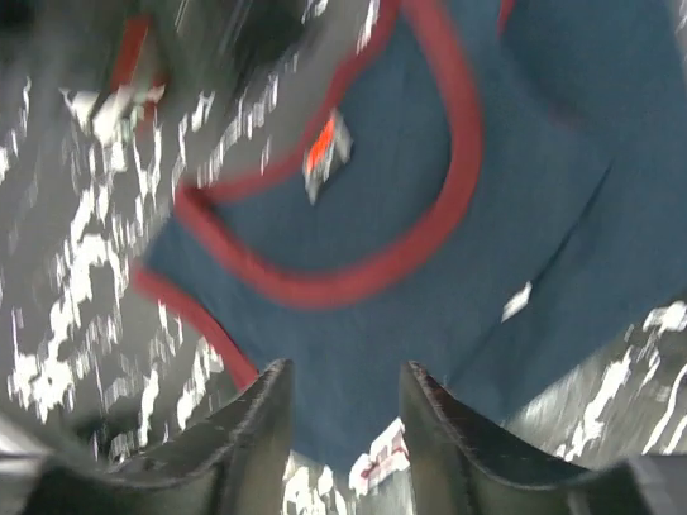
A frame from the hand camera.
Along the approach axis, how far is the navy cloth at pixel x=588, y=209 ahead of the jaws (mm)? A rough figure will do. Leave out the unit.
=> 148
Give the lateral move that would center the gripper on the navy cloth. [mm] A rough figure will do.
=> right 142
